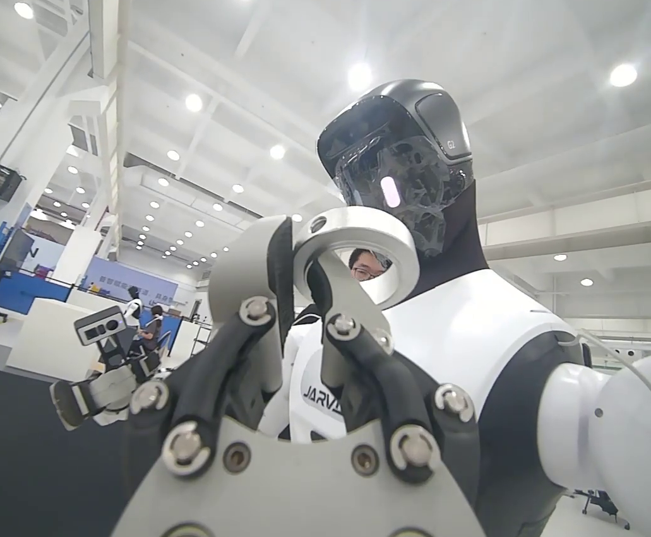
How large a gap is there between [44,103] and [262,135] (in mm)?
3398

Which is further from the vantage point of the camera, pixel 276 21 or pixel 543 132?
pixel 543 132

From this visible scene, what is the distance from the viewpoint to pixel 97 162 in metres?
5.589

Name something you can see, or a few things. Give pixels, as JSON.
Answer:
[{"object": "metal ring", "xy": [358, 255]}]

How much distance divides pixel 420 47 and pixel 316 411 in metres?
4.323

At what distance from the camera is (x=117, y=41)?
141.00 inches

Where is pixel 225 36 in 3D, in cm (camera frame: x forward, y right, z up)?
(348.3, -125.8, 295.1)

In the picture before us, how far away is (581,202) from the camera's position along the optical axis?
5.094 m

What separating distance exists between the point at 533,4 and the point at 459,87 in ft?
3.594

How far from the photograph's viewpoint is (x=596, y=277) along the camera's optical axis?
20.583 ft

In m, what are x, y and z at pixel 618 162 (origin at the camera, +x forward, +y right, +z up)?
(4.241, 4.190, 1.499)

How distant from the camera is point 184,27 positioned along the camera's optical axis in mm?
3425

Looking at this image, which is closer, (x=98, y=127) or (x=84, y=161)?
(x=98, y=127)

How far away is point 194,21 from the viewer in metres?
3.346

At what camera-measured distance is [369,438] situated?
2.67 inches

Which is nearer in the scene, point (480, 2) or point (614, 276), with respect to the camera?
point (480, 2)

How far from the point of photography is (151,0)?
3163 millimetres

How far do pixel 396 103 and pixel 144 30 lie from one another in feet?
16.626
